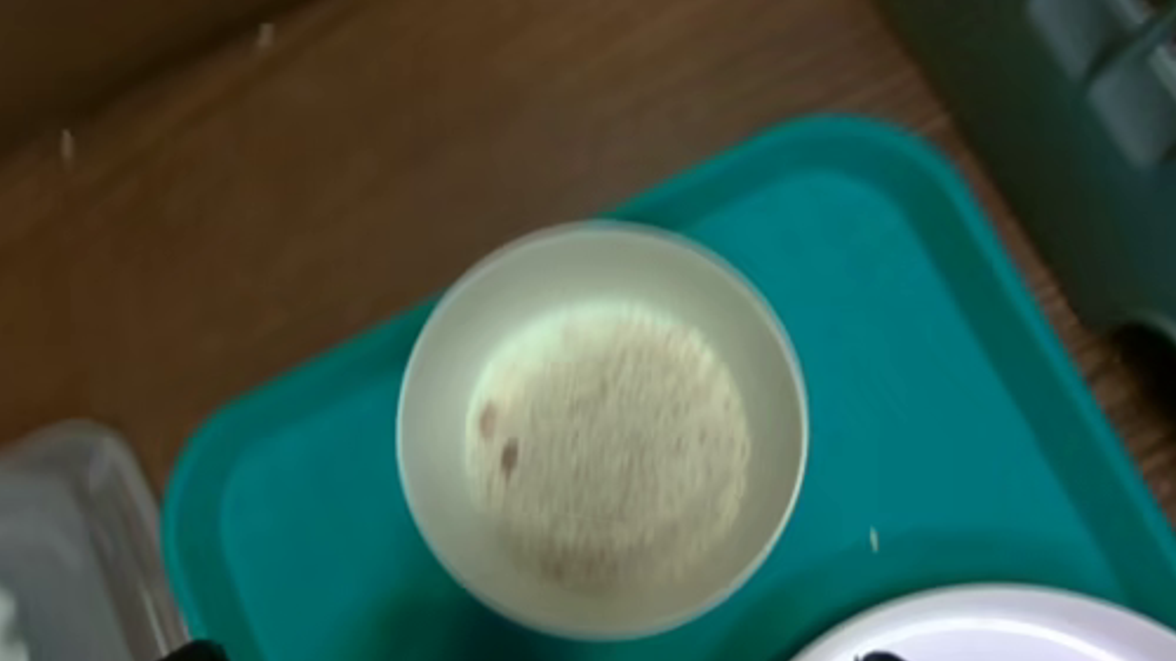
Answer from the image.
- I'd like to know the width of the white bowl located at x=600, y=259. Use m. Leave out the unit.
= 0.118
- How far back from the lens is the white bowl located at x=600, y=259? Use m. Leave out the unit.
= 0.232
